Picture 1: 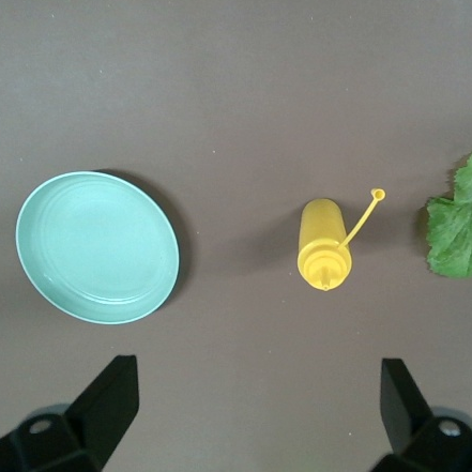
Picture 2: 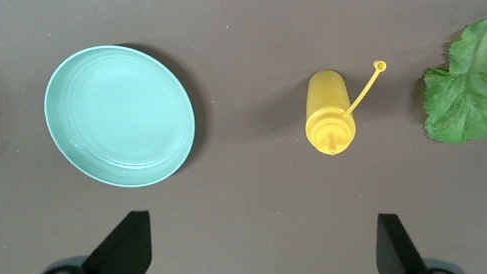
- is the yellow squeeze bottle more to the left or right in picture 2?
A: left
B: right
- B
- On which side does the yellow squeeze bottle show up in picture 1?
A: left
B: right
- B
